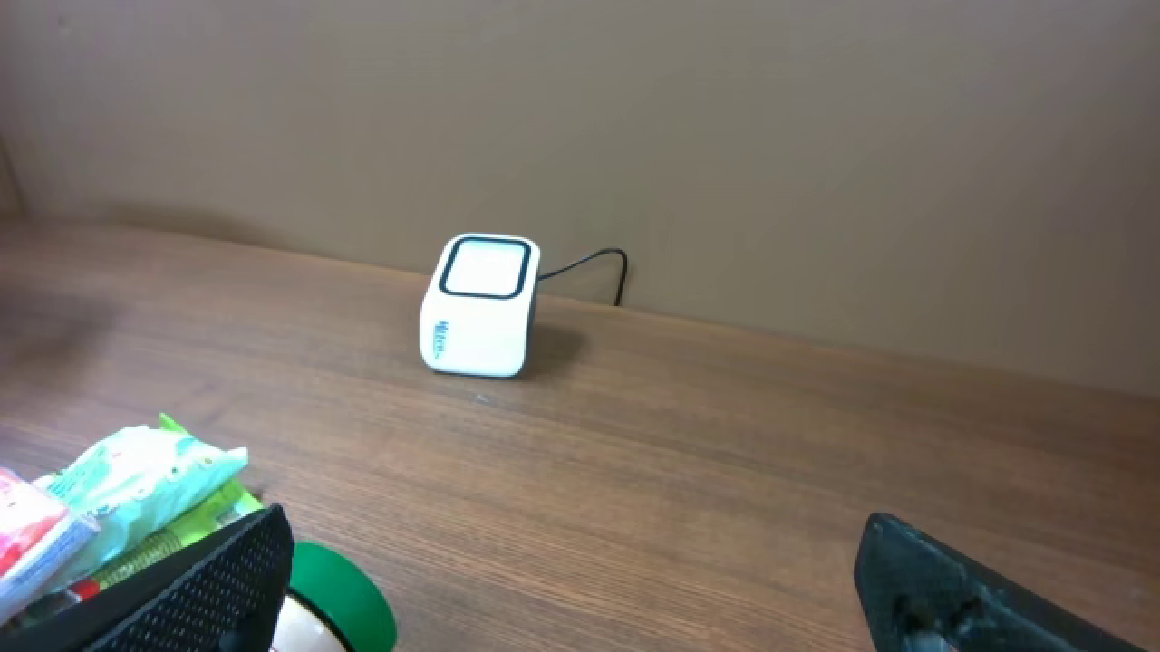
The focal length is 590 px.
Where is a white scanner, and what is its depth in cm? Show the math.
Pixel: (477, 314)
Endpoints: (424, 299), (534, 310)
Apparent size = √((534 - 424)² + (310 - 299)²) = 111 px
True size ≈ 9.2 cm
Distance from the camera = focal length · true size / apparent size = 590 · 9.2 / 111 = 48.9 cm
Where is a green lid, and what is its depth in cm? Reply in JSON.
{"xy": [332, 585], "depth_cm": 22.8}
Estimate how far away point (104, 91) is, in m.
0.73
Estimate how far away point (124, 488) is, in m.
0.30
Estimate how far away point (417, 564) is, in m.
0.32
